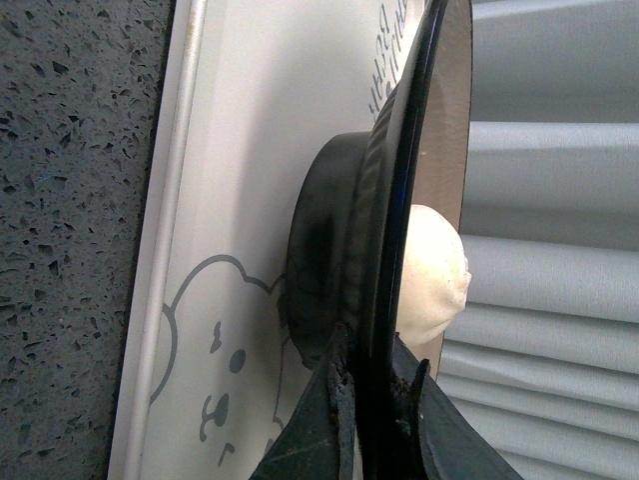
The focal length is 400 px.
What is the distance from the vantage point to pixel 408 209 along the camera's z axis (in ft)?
0.243

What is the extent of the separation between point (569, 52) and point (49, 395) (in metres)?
0.433

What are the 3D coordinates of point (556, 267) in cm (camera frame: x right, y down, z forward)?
(19.8, 1.9, 33.0)

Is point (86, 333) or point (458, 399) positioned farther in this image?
point (458, 399)

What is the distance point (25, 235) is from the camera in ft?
0.256

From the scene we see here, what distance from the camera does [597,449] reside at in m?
0.311

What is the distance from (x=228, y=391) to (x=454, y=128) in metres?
0.162

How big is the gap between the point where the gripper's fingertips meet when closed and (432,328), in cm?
5.5

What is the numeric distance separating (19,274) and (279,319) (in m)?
0.109

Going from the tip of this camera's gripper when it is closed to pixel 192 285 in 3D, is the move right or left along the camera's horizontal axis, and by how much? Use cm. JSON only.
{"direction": "left", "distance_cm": 4.7}

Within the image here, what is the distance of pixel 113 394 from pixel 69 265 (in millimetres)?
36

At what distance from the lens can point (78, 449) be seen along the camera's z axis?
93 millimetres

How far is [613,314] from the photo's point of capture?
1.013 ft

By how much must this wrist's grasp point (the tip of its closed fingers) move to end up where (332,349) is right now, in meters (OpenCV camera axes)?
(-0.005, -0.001, -0.018)

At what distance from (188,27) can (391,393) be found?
0.096 meters

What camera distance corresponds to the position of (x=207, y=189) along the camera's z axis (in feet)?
0.403

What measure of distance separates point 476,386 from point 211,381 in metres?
0.294

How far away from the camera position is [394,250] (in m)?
0.074

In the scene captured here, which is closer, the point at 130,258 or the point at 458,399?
the point at 130,258

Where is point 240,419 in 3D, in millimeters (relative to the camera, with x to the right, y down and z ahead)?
(-31, 68, 153)

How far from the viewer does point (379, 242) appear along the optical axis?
0.075 m

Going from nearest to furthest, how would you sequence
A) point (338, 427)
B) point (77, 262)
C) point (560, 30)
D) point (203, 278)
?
point (338, 427), point (77, 262), point (203, 278), point (560, 30)

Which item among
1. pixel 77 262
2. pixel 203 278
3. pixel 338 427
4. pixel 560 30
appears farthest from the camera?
pixel 560 30

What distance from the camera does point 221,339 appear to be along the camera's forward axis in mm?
137

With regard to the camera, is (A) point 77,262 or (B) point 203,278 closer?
(A) point 77,262

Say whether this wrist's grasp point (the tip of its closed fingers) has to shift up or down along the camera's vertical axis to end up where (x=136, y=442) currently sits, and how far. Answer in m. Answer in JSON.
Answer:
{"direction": "down", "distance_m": 0.024}

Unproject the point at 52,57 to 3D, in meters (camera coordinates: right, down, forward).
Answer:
(-0.054, -0.038, 0.080)
